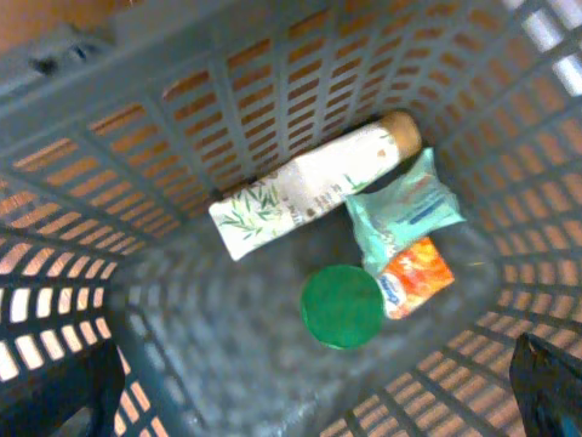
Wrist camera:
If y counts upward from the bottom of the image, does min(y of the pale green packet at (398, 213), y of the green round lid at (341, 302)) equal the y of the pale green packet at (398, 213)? no
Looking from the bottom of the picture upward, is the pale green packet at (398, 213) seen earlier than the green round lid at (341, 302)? no
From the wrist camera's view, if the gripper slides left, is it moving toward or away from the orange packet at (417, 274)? away from
